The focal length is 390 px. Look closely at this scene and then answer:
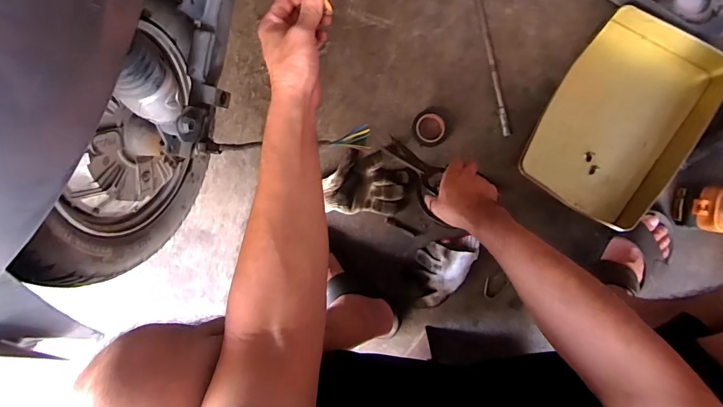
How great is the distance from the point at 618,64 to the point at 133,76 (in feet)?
2.32

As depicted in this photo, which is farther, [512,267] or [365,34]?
[365,34]

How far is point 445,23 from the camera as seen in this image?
68.4 cm

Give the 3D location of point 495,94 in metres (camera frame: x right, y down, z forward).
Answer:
(0.230, -0.188, 0.675)

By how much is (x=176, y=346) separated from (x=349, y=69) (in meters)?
0.53

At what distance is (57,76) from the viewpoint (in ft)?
1.14

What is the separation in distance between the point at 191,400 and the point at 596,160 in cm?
69.0

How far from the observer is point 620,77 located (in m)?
0.66

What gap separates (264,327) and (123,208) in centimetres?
29.1

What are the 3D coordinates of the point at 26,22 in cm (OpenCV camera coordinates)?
(-27.3, -14.7, 32.0)

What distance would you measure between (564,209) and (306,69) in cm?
52.2

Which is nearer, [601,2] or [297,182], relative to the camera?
[297,182]

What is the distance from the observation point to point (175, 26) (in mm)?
527

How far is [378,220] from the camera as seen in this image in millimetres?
712

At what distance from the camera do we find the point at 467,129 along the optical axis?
27.19 inches

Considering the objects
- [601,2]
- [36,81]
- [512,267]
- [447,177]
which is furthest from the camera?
[601,2]

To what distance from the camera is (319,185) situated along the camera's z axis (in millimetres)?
409

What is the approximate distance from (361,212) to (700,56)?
60.5 cm

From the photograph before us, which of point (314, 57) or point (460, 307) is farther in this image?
point (460, 307)

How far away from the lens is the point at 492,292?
70.9 cm

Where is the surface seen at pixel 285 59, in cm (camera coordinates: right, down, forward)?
(-7.6, -14.4, 39.3)

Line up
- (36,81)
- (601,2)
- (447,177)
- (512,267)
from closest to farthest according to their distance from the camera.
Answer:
(36,81) → (512,267) → (447,177) → (601,2)

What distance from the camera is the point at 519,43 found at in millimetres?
681
